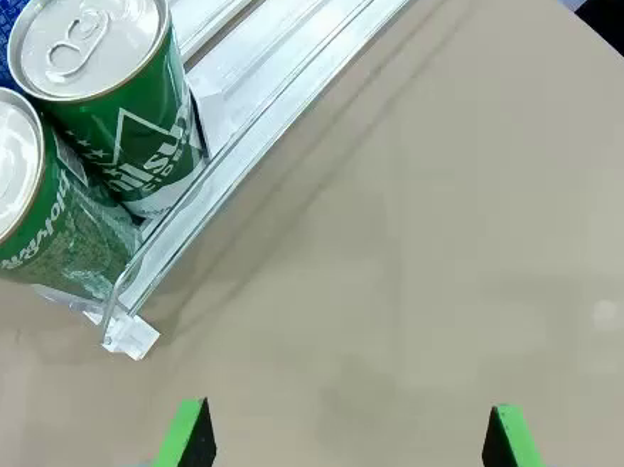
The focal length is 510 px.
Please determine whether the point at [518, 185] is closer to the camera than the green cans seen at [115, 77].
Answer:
No.
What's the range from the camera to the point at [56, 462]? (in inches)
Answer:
9.2
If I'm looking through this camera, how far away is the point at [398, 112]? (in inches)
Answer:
11.6
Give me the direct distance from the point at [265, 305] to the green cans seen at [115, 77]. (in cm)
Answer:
15.5
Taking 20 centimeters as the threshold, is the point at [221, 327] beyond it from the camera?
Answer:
Yes.
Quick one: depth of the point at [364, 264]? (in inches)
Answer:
10.7
